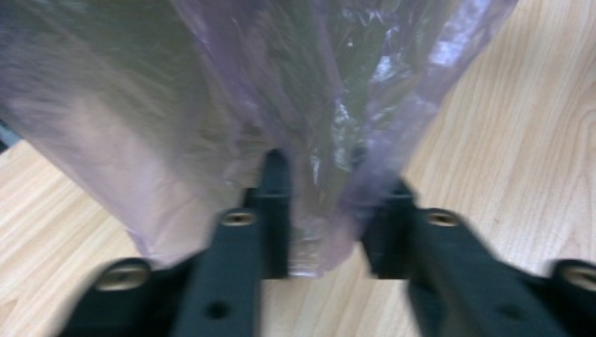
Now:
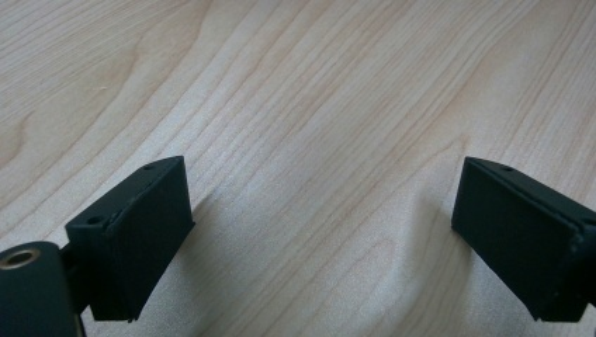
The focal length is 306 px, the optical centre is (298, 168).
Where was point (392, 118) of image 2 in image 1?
out of view
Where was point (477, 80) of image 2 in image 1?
out of view
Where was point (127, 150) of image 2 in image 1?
out of view
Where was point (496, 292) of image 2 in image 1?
out of view
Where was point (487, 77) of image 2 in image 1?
out of view
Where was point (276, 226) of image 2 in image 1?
out of view
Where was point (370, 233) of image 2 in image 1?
out of view
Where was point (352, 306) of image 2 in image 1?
out of view
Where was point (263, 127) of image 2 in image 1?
out of view
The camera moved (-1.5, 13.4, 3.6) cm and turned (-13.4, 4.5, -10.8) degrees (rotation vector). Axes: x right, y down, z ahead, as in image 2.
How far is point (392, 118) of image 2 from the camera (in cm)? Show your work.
Same point in image 1: out of view, so can't triangulate
Estimated depth ≈ 11.8 cm
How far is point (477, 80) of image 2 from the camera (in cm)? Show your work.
Same point in image 1: out of view, so can't triangulate
Estimated depth ≈ 12.6 cm
